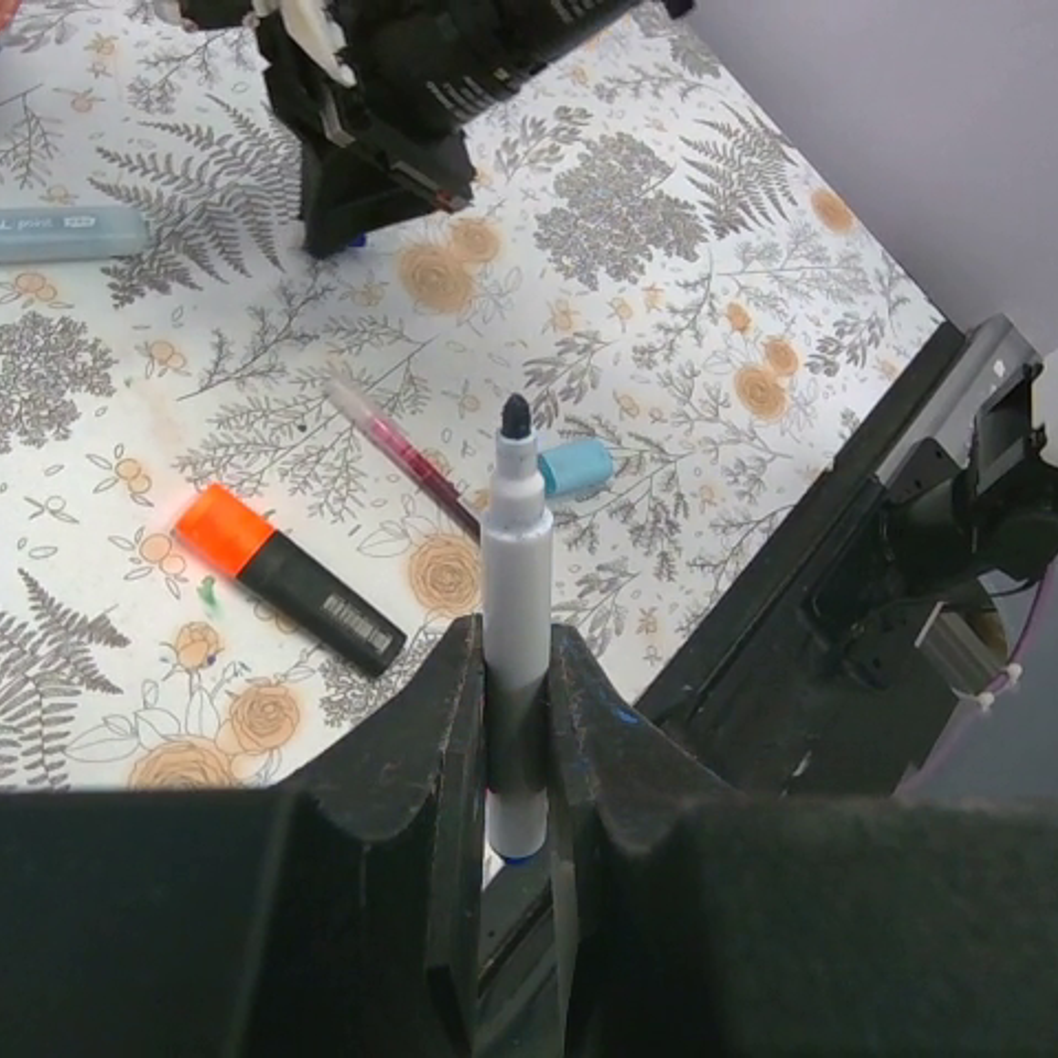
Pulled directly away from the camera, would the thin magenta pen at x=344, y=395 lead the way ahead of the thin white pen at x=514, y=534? yes
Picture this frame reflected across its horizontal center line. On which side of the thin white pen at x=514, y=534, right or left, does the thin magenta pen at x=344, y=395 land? left
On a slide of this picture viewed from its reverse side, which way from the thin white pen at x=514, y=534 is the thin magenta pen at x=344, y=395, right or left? right
